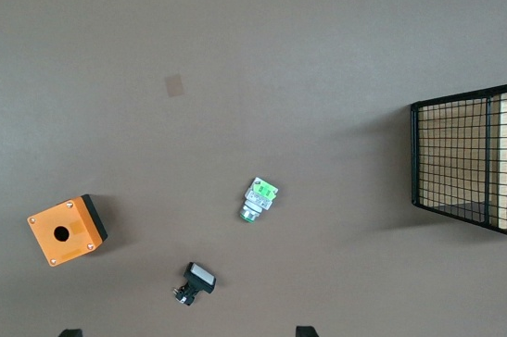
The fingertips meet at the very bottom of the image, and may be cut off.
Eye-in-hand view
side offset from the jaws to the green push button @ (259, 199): 7 cm to the right
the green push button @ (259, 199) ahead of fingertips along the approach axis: 36 cm
